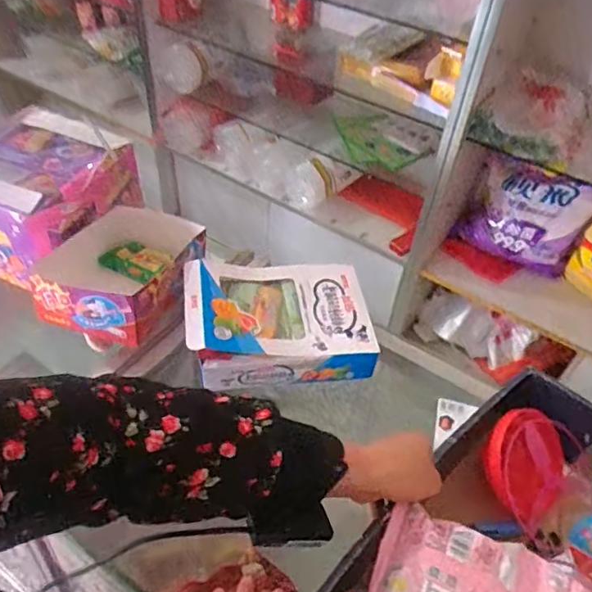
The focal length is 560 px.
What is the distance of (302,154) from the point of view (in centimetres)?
162.1

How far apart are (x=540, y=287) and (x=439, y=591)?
1.225 metres

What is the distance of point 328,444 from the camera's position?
0.451m

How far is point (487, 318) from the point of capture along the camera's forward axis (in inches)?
62.76

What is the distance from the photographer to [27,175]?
2.398ft

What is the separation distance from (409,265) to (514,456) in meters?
1.023

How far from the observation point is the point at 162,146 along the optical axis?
6.318 ft

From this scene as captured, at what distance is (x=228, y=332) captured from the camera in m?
0.639

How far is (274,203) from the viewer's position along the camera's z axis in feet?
5.759

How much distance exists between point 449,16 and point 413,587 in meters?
1.136

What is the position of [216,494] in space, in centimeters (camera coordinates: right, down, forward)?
(-5.9, 14.7, 40.3)

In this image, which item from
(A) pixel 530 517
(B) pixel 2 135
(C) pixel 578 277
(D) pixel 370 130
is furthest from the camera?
(D) pixel 370 130

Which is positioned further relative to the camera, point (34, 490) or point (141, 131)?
point (141, 131)

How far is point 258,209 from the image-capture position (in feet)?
5.904

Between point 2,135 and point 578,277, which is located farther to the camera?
point 578,277

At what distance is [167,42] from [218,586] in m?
1.565

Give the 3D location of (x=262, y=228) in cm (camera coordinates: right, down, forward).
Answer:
(-11.0, -21.6, 182.5)

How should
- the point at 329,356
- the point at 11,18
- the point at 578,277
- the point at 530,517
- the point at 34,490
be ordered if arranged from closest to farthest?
1. the point at 34,490
2. the point at 530,517
3. the point at 329,356
4. the point at 578,277
5. the point at 11,18

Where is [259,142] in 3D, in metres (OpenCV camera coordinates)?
(-0.106, -0.444, 1.652)

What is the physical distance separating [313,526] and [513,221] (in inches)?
46.98

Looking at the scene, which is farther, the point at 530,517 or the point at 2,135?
the point at 2,135

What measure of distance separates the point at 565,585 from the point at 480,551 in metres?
0.078

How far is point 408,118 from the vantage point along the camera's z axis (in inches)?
56.55
